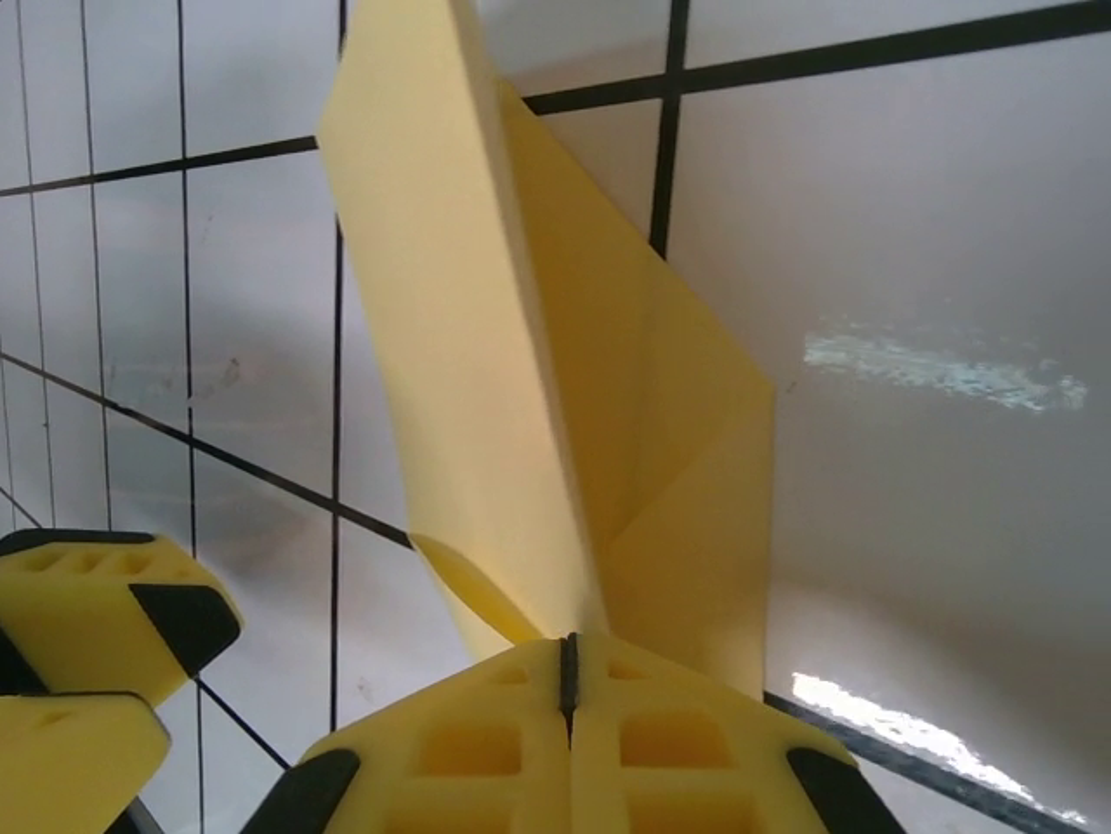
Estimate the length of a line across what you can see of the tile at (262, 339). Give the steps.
Actual span ≈ 9.4 cm
Opposite edges: (262, 160), (262, 464)
Span in the image = 464 - 160 = 304 px
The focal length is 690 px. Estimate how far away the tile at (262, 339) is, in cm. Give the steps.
Distance from the camera = focal length × actual span / span in the image = 690 × 9.4 / 304 = 21.3 cm
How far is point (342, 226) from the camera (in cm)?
17.2
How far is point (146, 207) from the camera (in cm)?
26.5
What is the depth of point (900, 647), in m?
0.10
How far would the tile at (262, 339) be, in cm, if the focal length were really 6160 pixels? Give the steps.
Distance from the camera = focal length × actual span / span in the image = 6160 × 9.4 / 304 = 190.5 cm
